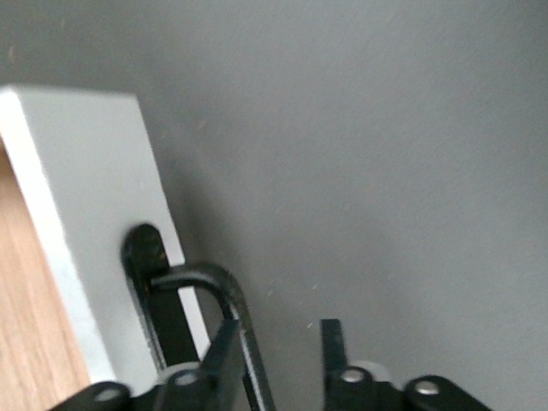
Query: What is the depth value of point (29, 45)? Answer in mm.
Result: 324 mm
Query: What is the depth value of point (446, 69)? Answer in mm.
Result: 279 mm
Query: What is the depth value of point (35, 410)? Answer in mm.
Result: 229 mm
